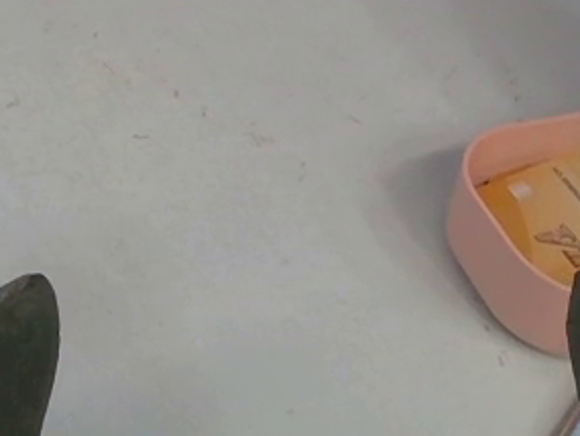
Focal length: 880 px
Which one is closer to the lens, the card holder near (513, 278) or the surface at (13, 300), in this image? The surface at (13, 300).
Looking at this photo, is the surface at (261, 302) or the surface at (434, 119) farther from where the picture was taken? The surface at (434, 119).
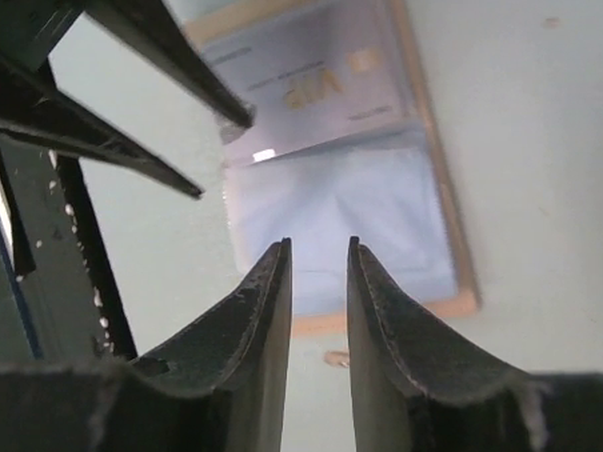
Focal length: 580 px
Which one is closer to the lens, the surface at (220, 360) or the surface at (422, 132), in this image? The surface at (220, 360).
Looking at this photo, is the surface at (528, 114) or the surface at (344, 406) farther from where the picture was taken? The surface at (344, 406).
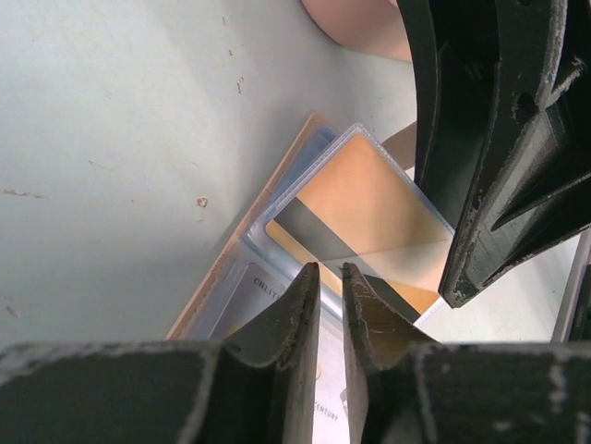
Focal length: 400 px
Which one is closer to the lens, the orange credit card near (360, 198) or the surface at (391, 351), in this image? The surface at (391, 351).
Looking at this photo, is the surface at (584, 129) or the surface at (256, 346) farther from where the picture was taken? The surface at (584, 129).
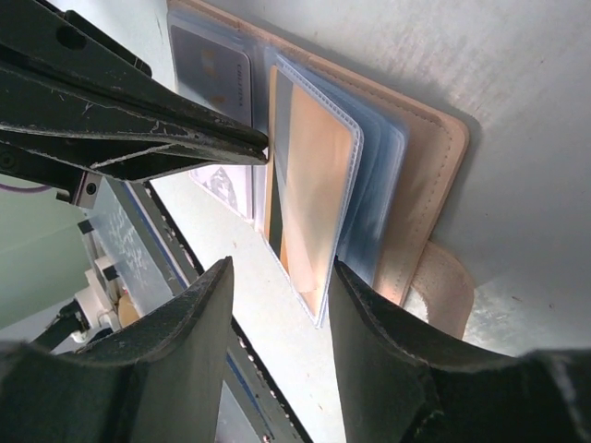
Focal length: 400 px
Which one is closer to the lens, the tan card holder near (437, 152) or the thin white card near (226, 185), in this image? The tan card holder.
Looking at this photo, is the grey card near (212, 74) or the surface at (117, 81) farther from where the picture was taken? The grey card near (212, 74).
